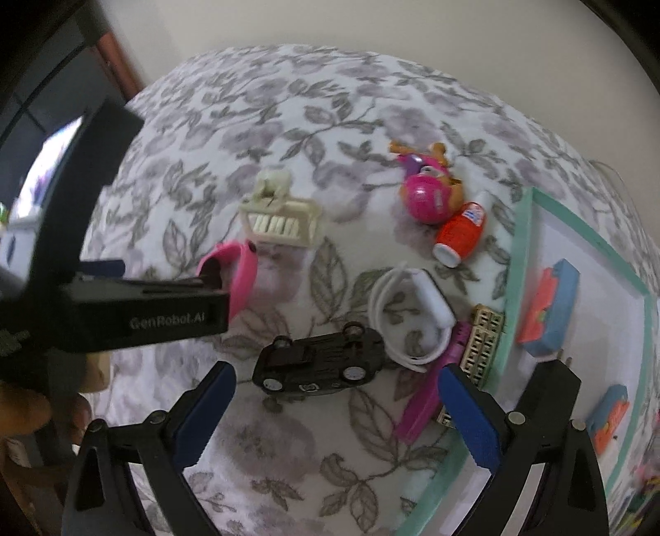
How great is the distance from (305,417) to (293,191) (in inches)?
6.60

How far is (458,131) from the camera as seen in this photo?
207 millimetres

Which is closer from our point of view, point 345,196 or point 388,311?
point 388,311

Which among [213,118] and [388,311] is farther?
[213,118]

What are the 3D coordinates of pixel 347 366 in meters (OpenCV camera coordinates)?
(0.006, 0.038, 0.120)

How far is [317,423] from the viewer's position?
143mm

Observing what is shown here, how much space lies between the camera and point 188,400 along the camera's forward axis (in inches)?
3.01

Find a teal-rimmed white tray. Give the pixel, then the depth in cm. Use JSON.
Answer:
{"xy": [520, 256], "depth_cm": 14.2}

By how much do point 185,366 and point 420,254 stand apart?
0.621ft

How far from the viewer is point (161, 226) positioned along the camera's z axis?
196 mm

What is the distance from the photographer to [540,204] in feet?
0.513

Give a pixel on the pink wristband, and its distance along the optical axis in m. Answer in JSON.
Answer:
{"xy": [239, 274], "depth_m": 0.144}

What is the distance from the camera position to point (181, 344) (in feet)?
0.533

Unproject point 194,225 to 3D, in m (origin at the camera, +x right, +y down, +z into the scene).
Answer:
(-0.123, -0.057, 0.193)

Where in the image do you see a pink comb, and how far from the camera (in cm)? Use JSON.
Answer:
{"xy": [429, 392], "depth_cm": 13.0}

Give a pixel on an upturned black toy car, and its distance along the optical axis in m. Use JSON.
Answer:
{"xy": [320, 367], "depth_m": 0.125}

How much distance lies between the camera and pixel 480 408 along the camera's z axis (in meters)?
0.073

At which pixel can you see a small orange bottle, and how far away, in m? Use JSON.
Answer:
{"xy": [460, 235], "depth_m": 0.153}

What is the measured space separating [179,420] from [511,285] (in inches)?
7.80

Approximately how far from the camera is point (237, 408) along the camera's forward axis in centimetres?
14.8

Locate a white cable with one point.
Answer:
(408, 313)

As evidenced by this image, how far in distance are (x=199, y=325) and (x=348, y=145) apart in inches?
7.73

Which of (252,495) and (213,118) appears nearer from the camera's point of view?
(252,495)
